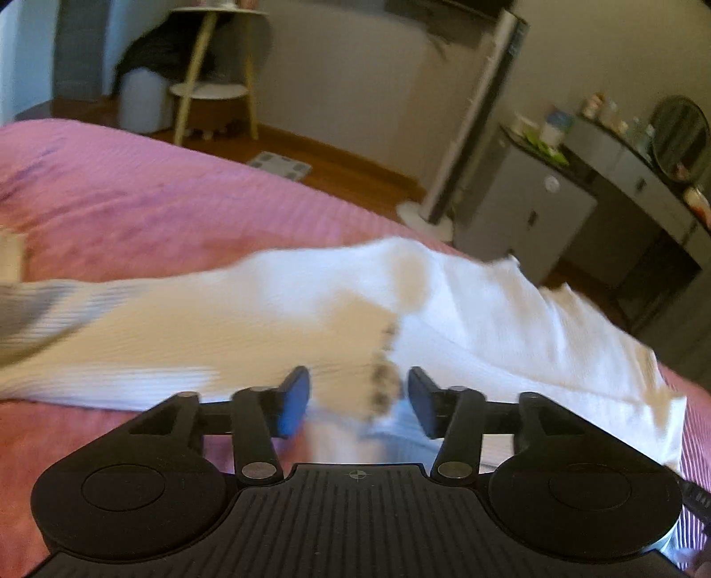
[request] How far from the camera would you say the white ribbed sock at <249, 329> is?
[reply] Estimated at 17.9 centimeters.
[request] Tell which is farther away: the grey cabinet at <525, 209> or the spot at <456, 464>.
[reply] Looks like the grey cabinet at <525, 209>.
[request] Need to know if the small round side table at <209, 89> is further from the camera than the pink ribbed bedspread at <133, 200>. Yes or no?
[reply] yes
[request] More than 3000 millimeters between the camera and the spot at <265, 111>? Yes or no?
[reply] no
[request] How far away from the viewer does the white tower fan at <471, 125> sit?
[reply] Depth: 106.7 centimeters.
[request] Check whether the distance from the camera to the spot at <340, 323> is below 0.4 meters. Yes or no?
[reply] yes
